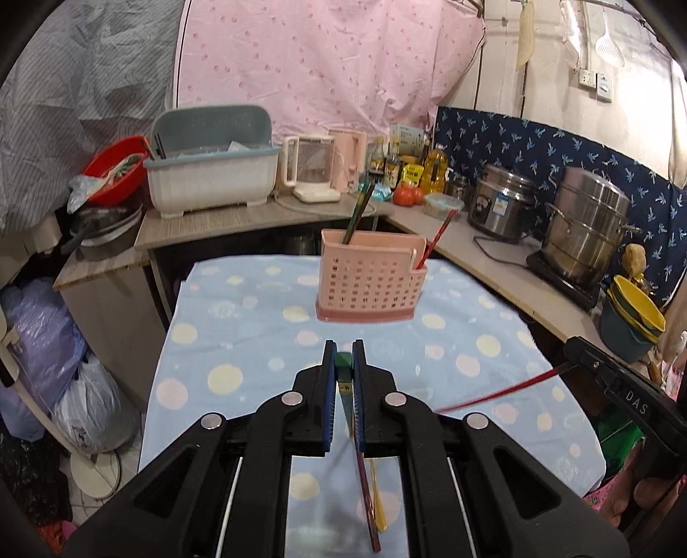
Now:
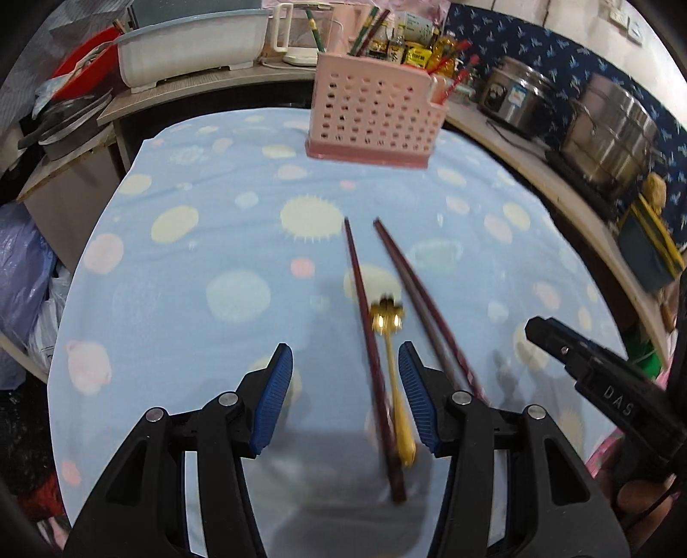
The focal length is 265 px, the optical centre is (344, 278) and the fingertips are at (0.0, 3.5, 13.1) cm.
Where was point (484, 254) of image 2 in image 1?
[450, 393]
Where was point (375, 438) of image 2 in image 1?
[362, 515]
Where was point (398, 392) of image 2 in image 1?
[377, 491]
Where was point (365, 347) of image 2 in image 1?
[357, 467]
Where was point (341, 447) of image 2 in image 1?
[342, 519]
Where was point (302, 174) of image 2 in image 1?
[315, 339]
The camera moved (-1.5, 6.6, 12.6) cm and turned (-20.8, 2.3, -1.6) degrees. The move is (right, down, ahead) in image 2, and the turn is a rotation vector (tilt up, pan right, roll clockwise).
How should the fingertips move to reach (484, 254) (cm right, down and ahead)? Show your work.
Same point in image 1: (450, 393)
Lens distortion: noticeable, but triangulation still works here
With the camera's turn undone = (450, 393) rotated by (20.8, -2.3, 1.6) degrees = (428, 292)
Parallax in x = 428 - 484 = -56 px
Pixels from centre = 428 - 344 = 84 px
Depth = (focal length · move right - pixels from centre · move ahead) / parallax = (265 · (-1.5) - 84 · 12.6) / (-56) = (-397.5 - 1058.4) / (-56) = -1455.9 / (-56) = 26.0 cm
Right of the camera ≈ 15.2 cm
Down from the camera ≈ -2.7 cm
From the fingertips = (right, down, depth) - fingertips = (15.2, -2.7, 26.0) - (0.0, 3.5, 13.1) = (15.2, -6.2, 12.9) cm
If I closed now, would that point be between the fingertips? no
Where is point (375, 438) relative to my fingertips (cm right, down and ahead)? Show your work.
Same point in image 1: (362, 515)
Lens distortion: too large to triangulate
Depth ≈ 14.0 cm
Right of the camera ≈ 1.9 cm
Down from the camera ≈ 9.8 cm
From the fingertips = (right, down, depth) - fingertips = (1.9, 9.8, 14.0) - (0.0, 3.5, 13.1) = (1.9, 6.3, 0.9) cm
If I closed now, would that point be between the fingertips? no
